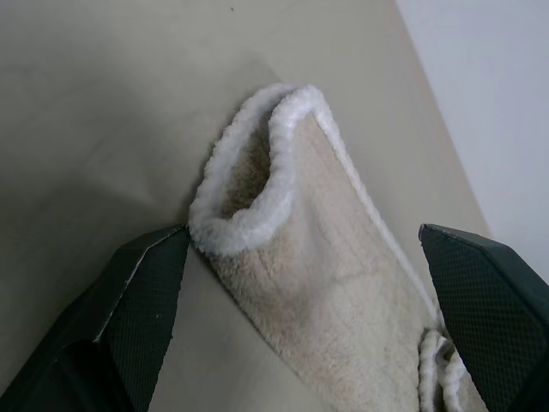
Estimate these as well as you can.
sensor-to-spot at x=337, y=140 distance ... 16.9 cm
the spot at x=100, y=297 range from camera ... 6.2 cm
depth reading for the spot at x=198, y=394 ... 8.6 cm
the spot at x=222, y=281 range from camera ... 9.9 cm
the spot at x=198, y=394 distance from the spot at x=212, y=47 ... 11.4 cm
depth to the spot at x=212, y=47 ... 12.5 cm
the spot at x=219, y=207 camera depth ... 10.0 cm
